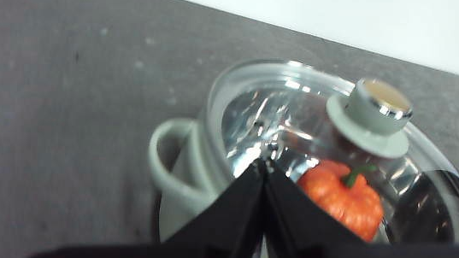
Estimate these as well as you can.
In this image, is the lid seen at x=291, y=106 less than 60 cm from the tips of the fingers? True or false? True
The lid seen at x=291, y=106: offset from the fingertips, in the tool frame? Right: 3.0 cm / down: 8.1 cm / forward: 25.3 cm
